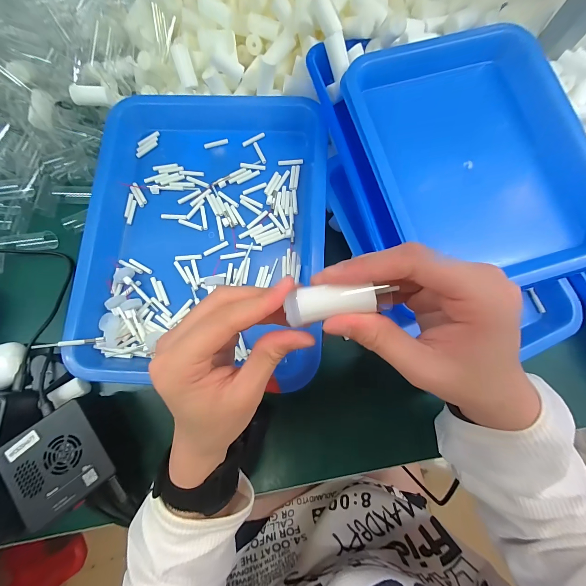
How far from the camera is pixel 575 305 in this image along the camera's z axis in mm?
295

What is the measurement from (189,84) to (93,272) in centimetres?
25.8

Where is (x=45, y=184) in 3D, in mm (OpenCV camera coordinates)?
(-308, -135, 330)

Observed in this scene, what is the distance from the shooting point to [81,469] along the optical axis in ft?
0.736

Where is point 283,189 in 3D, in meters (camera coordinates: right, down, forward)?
(-0.012, -0.123, 0.317)

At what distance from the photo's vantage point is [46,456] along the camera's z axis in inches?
8.77

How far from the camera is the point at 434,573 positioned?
0.986 feet

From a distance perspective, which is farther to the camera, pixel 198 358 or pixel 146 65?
pixel 146 65

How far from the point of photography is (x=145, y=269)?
308mm

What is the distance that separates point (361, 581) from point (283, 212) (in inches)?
13.96

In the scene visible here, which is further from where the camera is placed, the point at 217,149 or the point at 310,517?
the point at 310,517

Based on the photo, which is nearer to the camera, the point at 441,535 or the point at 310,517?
the point at 441,535

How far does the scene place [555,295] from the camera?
306 mm

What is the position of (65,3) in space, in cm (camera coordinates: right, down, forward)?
(-29.6, -37.7, 34.5)

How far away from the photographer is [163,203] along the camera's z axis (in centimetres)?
32.3

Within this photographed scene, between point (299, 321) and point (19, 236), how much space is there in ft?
1.299

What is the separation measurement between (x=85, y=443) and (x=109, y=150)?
0.311 meters

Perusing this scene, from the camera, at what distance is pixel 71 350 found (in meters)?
0.268

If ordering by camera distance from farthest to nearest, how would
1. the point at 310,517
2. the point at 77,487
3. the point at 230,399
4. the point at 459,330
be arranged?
the point at 310,517, the point at 77,487, the point at 230,399, the point at 459,330

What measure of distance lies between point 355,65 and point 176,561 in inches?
18.68

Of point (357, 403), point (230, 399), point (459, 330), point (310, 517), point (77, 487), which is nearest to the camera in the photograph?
point (459, 330)

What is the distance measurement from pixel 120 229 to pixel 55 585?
1.077 meters

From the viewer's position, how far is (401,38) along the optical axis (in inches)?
11.62
